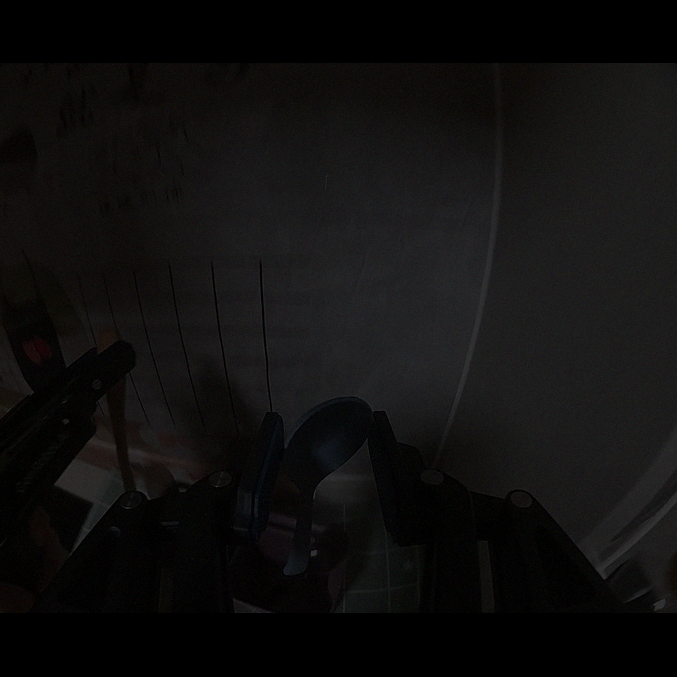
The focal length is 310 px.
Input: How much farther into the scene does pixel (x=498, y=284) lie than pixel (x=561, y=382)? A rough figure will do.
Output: approx. 79 mm
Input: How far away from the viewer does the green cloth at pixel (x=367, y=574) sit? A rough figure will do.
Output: approx. 267 mm
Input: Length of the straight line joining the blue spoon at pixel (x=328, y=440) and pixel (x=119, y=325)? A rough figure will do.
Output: approx. 260 mm
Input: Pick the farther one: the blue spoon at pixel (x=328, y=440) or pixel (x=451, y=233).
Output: pixel (x=451, y=233)
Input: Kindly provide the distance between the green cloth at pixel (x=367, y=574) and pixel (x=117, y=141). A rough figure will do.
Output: approx. 499 mm
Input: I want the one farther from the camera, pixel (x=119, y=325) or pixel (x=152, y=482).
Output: pixel (x=152, y=482)
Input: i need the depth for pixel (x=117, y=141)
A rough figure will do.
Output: approx. 170 mm
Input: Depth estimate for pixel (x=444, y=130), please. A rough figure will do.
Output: approx. 179 mm
